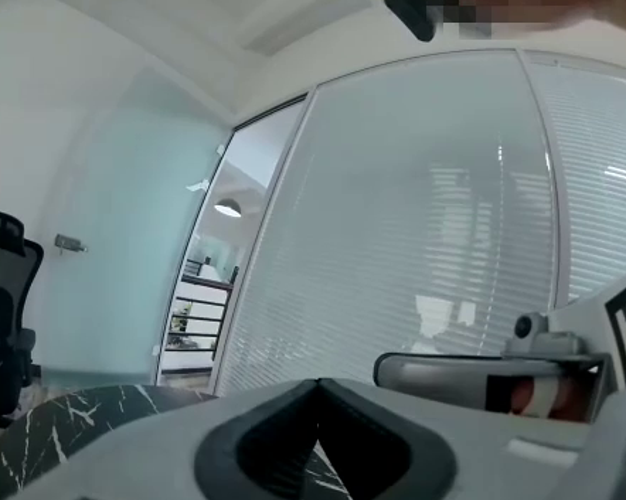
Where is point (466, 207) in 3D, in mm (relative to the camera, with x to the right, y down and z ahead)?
(449, -136, 550)

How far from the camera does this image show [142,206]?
52.42 inches

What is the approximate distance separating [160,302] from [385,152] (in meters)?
1.847

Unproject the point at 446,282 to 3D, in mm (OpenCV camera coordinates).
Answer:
(366, 82, 522)

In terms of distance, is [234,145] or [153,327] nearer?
[153,327]

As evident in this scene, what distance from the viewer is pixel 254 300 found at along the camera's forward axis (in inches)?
35.69

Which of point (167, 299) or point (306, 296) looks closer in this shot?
point (306, 296)

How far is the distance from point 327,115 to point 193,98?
4.153 ft

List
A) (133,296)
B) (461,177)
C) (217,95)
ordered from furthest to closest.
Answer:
(217,95)
(133,296)
(461,177)

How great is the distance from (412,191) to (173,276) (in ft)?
5.841

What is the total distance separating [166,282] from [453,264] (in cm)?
187.9

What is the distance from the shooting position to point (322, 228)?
822mm

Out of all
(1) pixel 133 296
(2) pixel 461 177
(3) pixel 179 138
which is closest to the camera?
(2) pixel 461 177

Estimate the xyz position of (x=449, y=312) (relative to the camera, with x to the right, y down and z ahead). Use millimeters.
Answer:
(364, 159, 492)

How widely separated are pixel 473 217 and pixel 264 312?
82.4cm

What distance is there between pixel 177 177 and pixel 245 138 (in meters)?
0.728

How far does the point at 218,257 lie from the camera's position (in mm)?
3171

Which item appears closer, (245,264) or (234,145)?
(245,264)

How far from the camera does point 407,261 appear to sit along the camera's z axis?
23.82 inches

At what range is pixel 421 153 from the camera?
0.686 m

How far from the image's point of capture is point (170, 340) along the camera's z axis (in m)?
1.812

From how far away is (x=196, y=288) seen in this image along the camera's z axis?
2016mm

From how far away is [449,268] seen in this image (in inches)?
20.84
